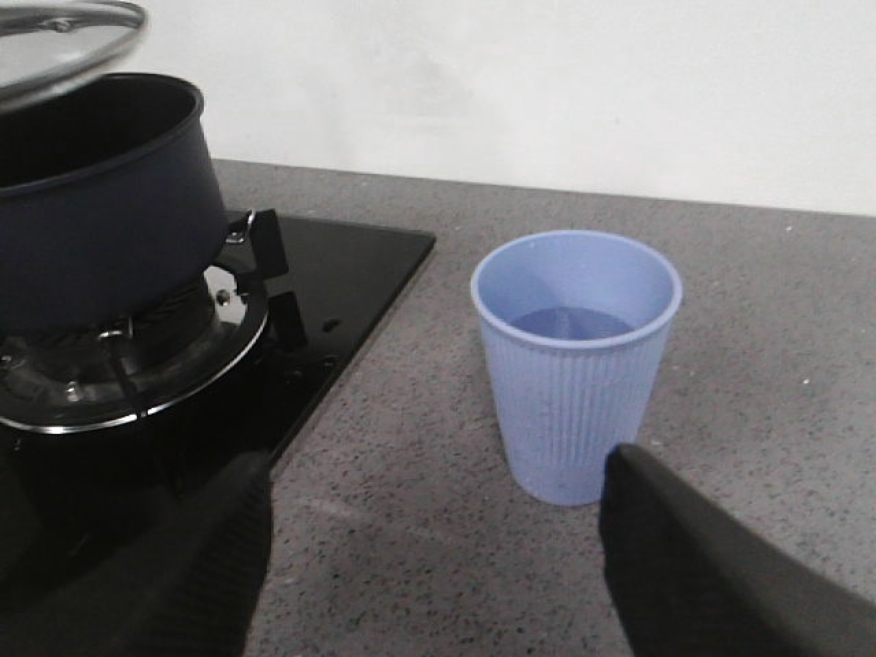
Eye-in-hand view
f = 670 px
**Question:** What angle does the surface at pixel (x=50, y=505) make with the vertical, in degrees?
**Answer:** 89 deg

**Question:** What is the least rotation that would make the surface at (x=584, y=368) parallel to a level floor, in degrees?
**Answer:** 83 deg

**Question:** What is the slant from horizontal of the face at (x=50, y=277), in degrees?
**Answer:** 83 deg

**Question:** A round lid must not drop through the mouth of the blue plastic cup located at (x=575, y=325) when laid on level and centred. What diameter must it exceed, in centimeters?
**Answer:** 7.7 centimeters

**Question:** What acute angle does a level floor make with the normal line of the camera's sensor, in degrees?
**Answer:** 38 deg

